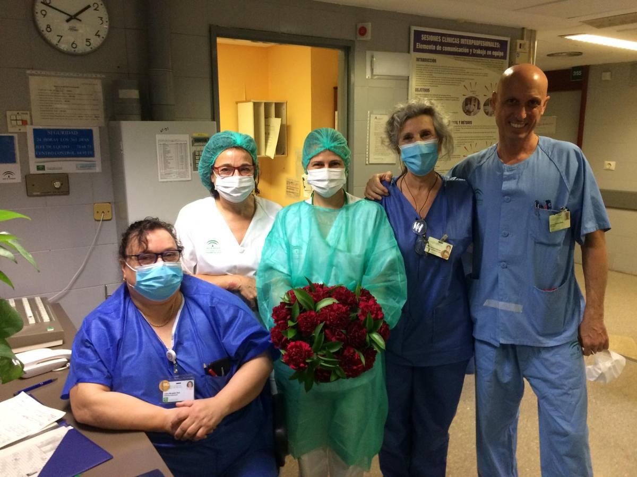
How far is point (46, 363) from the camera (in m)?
1.85
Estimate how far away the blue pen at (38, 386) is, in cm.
171.9
